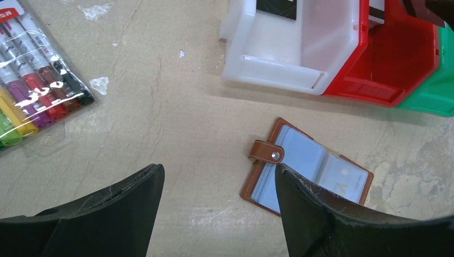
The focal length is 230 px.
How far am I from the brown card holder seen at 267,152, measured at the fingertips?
I'd put it at 11.2 cm.
